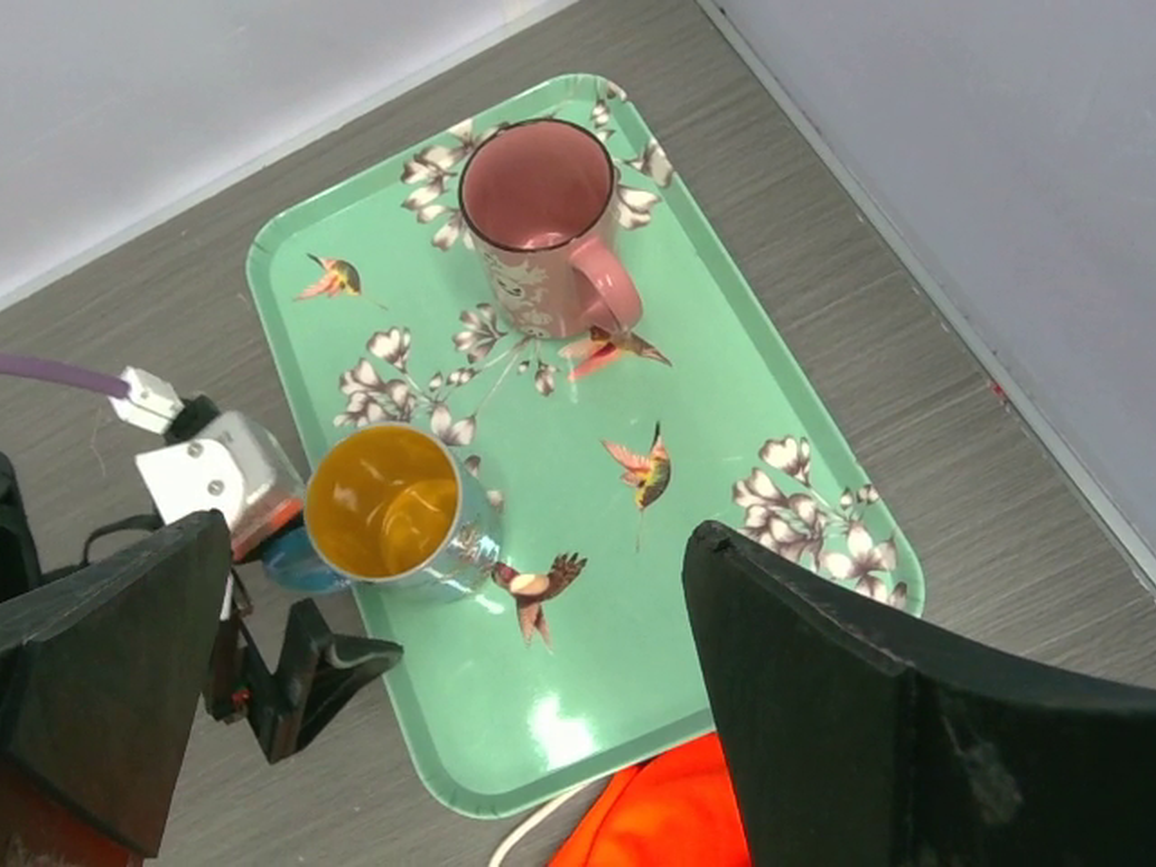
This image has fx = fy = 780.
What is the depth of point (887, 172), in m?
0.50
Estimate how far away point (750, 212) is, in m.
0.53
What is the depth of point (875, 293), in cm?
49.5
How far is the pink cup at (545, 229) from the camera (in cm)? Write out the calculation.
Actual span ≈ 13.3 cm
Edge pixels: (526, 121), (565, 336)
Span in pixels = sqrt((565 - 526)^2 + (336 - 121)^2) = 219 px
Distance from the camera = focal length * actual span / span in pixels = 780 * 13.3 / 219 = 47.4 cm
